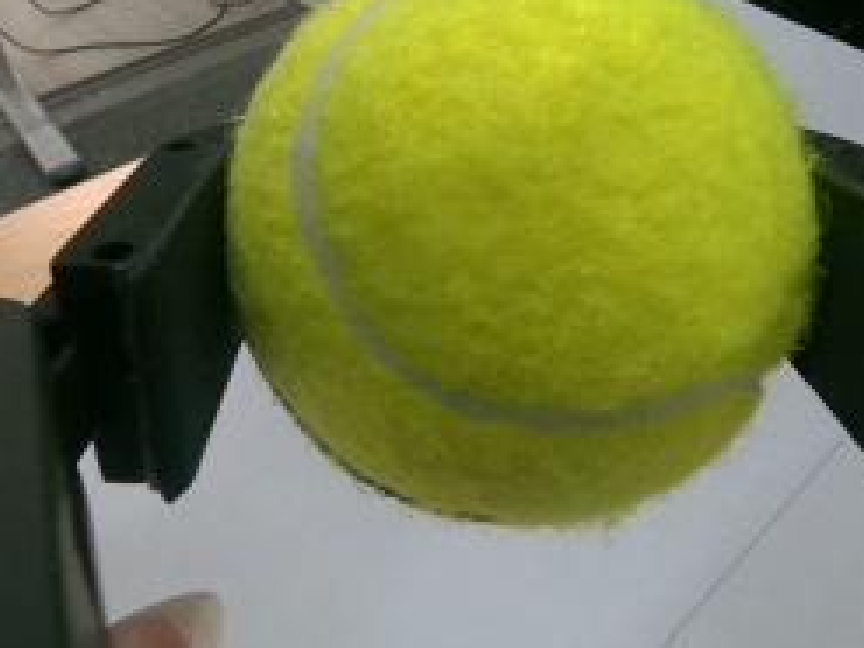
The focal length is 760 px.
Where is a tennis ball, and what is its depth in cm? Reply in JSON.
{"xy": [522, 201], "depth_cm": 7.6}
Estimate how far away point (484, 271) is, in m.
0.077
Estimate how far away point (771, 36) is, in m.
0.580
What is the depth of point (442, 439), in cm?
8.2
